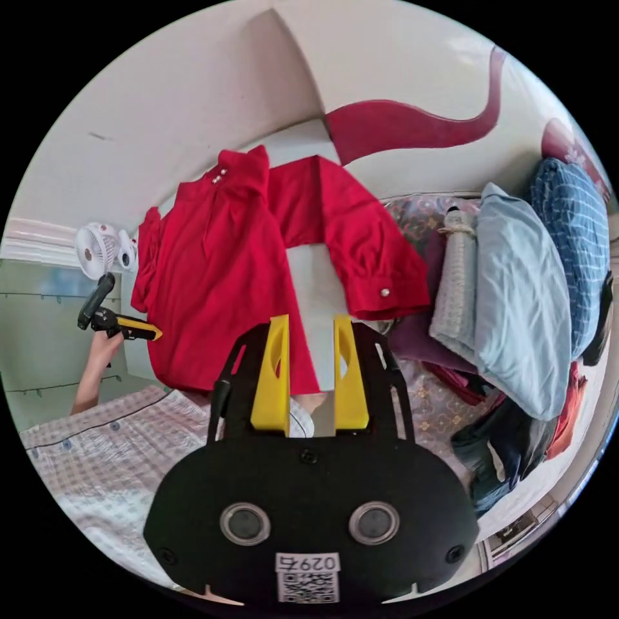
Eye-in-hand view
nearer of the spot at <427, 278> and the spot at <260, 376>:
The spot at <260, 376>
the spot at <354, 414> depth value:
6.1 cm
depth at the spot at <269, 269>:
25.1 cm
